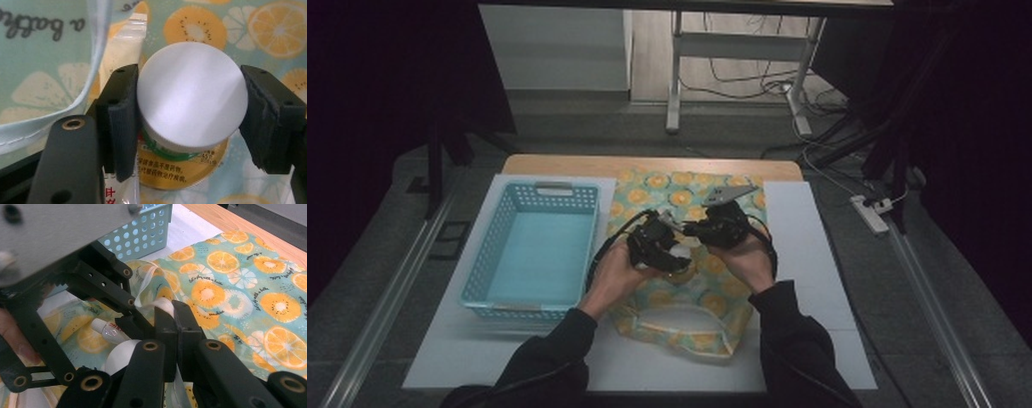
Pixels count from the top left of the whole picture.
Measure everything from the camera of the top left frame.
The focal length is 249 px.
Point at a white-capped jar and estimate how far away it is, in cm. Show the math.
Position in the image: (191, 93)
Edge pixels: (137, 96), (246, 96)
Size in the image = 246 − 137 = 109 px
Real size ≈ 3.7 cm
Distance = focal length × real size ÷ size in the image = 249 × 3.7 ÷ 109 = 8.5 cm
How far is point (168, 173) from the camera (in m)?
0.132
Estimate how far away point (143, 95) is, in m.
0.081
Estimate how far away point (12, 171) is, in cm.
6.7
